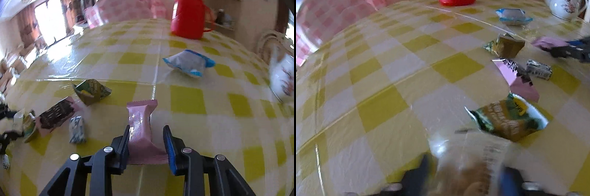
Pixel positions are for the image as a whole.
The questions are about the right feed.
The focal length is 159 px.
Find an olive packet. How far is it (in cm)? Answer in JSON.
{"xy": [506, 47], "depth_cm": 19.9}
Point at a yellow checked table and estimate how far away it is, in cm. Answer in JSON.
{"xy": [373, 92], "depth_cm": 18.1}
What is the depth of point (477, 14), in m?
0.375
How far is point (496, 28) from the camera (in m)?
0.304
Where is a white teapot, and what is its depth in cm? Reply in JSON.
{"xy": [566, 1], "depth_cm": 36.9}
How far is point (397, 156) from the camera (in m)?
0.129
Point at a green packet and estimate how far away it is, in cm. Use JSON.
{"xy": [511, 119], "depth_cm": 12.8}
